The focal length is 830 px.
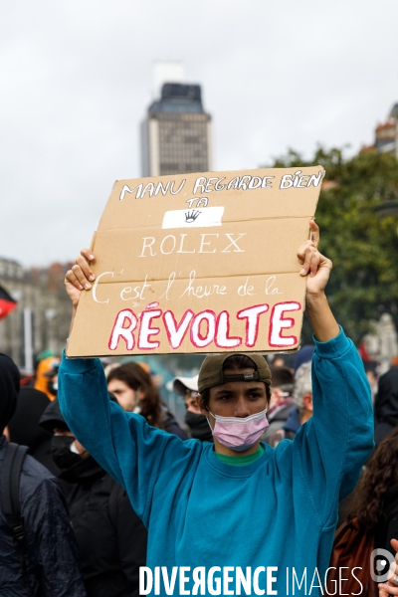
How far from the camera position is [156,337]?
254 centimetres

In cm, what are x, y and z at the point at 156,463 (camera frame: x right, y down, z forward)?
(-14, 55, 276)

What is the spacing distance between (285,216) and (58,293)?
75.5m

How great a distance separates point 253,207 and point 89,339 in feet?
2.26

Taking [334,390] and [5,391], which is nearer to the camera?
[334,390]

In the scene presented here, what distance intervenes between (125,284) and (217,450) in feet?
2.05

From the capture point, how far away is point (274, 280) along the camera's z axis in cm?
250

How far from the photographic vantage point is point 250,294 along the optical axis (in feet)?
8.22

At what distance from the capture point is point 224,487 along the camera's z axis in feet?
8.54

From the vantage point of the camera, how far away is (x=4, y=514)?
2980 mm

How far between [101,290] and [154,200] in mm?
390

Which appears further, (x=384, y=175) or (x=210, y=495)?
(x=384, y=175)

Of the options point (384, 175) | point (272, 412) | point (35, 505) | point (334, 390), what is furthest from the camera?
point (384, 175)

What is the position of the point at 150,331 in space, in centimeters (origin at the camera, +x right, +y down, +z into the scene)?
(-15, 10, 255)

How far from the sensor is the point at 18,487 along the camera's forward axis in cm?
303

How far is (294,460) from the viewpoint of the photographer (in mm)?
2623

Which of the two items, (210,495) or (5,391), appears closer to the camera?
(210,495)

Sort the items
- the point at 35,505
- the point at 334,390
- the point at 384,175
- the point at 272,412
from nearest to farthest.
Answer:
the point at 334,390 → the point at 35,505 → the point at 272,412 → the point at 384,175

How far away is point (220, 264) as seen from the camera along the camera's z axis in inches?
103

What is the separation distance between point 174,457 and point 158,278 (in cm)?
61

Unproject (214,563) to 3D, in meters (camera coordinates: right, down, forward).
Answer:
(0.05, 0.79, 2.47)

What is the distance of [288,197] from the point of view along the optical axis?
8.91ft

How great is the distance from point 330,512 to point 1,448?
1373mm
